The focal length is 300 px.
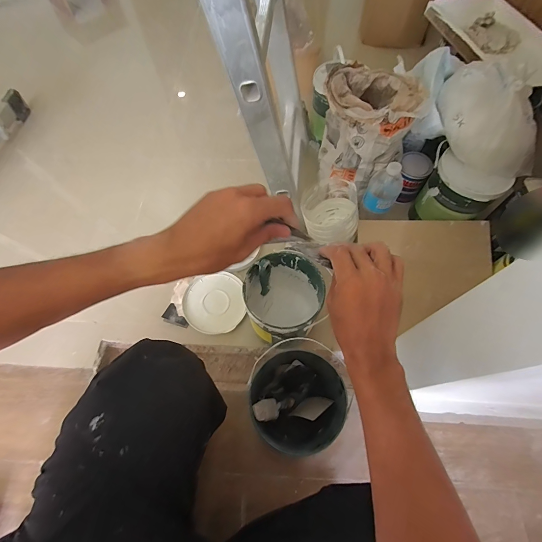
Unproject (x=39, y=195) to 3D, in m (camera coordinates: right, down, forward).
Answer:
(-0.861, -0.280, 1.106)

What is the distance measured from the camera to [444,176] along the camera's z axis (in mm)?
748

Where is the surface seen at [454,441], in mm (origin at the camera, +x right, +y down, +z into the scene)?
(412, 381, 667)

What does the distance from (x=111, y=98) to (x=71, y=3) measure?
0.91 m

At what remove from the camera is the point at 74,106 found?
116.4 centimetres

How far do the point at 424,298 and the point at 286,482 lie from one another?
53.0cm

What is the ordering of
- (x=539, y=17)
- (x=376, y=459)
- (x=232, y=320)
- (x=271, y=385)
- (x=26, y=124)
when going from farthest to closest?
(x=26, y=124) > (x=539, y=17) > (x=232, y=320) > (x=271, y=385) > (x=376, y=459)

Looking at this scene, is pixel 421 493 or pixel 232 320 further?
pixel 232 320

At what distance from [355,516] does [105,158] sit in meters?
1.26

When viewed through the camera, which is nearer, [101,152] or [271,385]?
[271,385]

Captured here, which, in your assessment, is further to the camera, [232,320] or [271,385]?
[232,320]

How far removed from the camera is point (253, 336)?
76.6 centimetres

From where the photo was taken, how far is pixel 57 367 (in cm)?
77.2

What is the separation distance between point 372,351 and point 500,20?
1.25 metres

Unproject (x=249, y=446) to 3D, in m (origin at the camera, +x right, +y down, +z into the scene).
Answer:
(-0.050, 0.397, 0.676)

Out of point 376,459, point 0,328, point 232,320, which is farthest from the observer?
point 232,320

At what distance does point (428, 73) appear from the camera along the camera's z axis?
700 mm

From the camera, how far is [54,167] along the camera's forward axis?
1.08 metres

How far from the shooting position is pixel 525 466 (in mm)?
649

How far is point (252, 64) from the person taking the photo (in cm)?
46.7

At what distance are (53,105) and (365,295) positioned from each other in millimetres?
1464

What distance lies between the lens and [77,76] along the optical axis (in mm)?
1314

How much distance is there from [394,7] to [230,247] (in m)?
1.53
